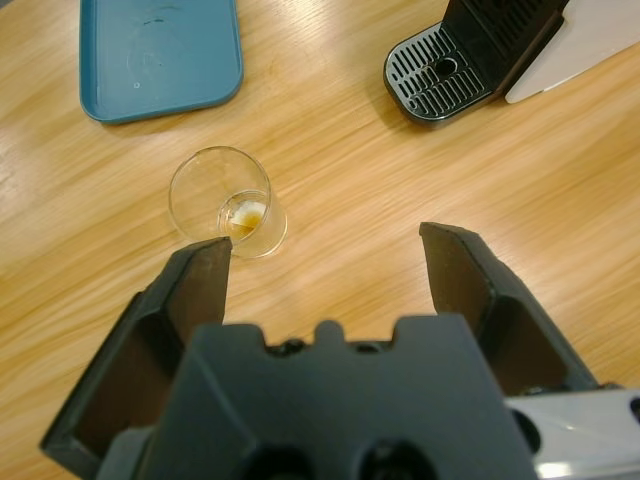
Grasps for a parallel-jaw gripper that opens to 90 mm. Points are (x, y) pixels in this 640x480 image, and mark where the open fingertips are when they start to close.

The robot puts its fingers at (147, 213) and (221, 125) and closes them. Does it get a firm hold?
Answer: No

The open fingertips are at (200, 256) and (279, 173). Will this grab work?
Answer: Yes

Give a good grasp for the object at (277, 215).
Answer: [[194, 252], [269, 162]]

